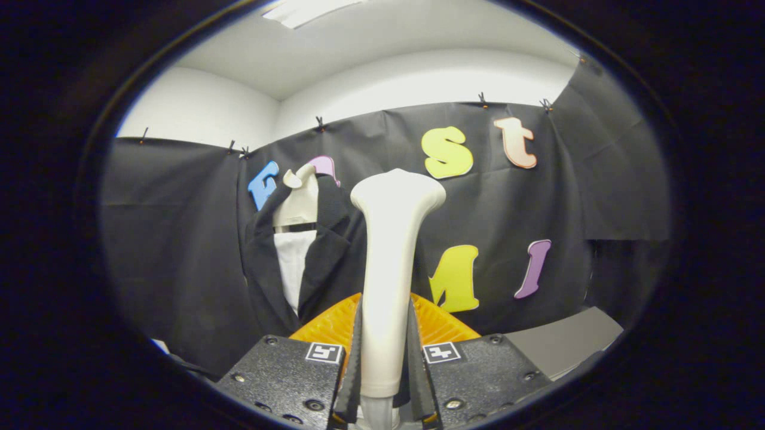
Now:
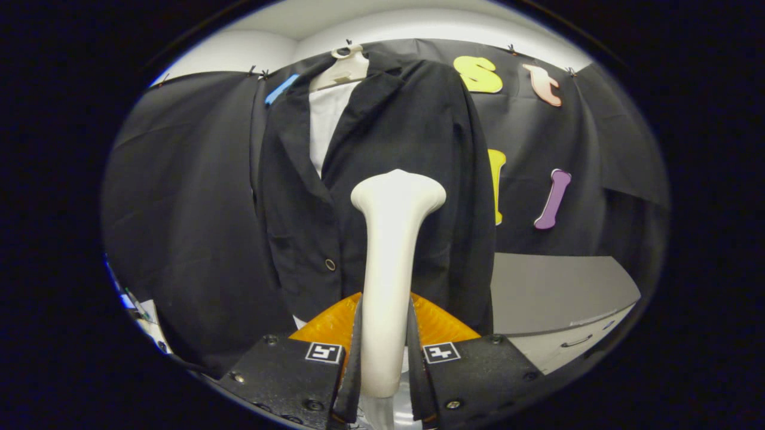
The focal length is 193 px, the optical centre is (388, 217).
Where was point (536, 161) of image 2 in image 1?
[512, 238]
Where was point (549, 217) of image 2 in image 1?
[530, 285]
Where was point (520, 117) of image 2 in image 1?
[492, 196]
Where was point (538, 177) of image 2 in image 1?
[515, 256]
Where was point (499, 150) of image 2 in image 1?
[471, 243]
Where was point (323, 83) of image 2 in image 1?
[280, 222]
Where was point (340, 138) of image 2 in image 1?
[301, 298]
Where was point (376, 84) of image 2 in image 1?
[320, 246]
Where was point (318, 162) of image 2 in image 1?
[290, 307]
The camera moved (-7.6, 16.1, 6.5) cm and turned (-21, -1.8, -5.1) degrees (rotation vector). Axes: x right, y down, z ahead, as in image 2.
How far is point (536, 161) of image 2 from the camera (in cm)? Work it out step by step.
Same point in image 1: (512, 238)
Lens distortion: too large to triangulate
Depth ≈ 53.9 cm
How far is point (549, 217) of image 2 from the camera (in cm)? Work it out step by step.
Same point in image 1: (530, 285)
Lens distortion: too large to triangulate
Depth ≈ 59.0 cm
